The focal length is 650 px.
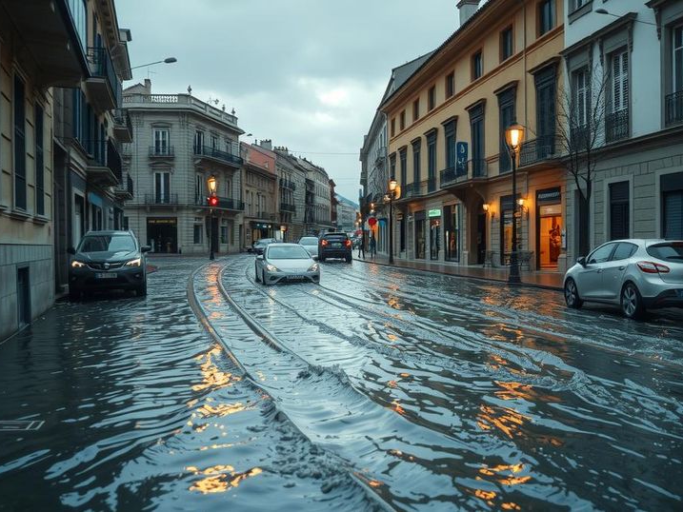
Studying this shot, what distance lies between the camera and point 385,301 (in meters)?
14.6

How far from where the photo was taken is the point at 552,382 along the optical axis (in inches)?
238

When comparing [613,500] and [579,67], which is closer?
[613,500]

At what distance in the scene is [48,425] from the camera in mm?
5099

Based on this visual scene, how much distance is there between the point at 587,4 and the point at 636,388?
19.7 m

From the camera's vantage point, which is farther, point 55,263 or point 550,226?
point 550,226

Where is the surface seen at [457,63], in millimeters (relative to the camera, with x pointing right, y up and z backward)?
(6387, 10581, -35227)

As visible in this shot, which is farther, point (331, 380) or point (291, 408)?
point (331, 380)

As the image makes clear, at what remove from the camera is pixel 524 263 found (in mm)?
26932

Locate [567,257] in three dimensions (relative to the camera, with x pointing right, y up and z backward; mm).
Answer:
(8475, -55, -23760)

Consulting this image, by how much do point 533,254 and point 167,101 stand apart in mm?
45057

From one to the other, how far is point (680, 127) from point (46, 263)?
15.8 meters

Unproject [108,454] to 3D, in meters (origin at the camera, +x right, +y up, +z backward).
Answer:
(-1.50, -1.29, -4.36)

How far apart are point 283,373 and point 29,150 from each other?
300 inches

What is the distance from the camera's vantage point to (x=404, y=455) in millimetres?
4125

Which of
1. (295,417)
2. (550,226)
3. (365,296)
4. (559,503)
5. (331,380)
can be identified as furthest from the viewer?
(550,226)

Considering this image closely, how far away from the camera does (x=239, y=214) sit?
73.6 m

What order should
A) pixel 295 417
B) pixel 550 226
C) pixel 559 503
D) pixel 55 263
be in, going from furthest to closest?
pixel 550 226 → pixel 55 263 → pixel 295 417 → pixel 559 503

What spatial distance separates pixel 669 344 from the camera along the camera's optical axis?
830 centimetres

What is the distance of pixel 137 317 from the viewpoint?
40.2 feet

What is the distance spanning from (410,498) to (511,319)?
26.3 ft

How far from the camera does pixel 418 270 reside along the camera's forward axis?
99.6 feet

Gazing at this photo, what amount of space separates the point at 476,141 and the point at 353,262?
1259 cm
